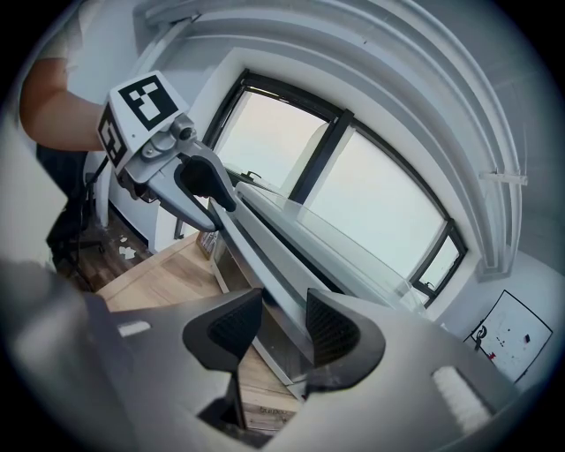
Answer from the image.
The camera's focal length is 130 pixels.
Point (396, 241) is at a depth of 1.100 metres.
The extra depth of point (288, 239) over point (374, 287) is 0.060 metres.
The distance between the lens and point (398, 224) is 1.056 metres.
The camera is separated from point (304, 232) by 0.167 metres.
